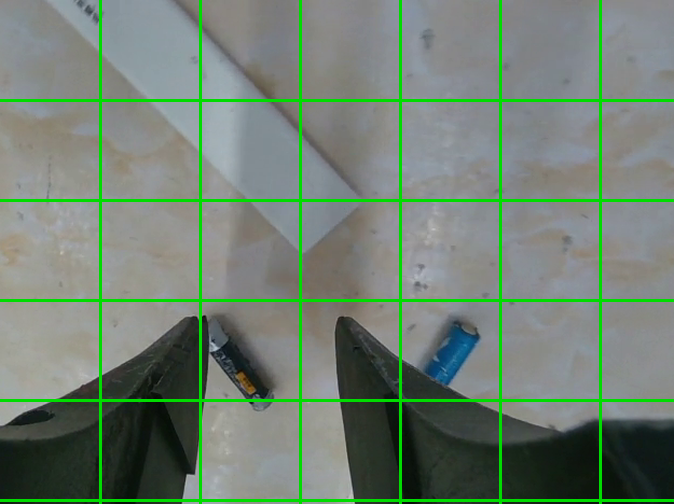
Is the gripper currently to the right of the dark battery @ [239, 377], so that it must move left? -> Yes.
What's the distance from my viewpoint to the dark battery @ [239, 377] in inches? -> 7.3
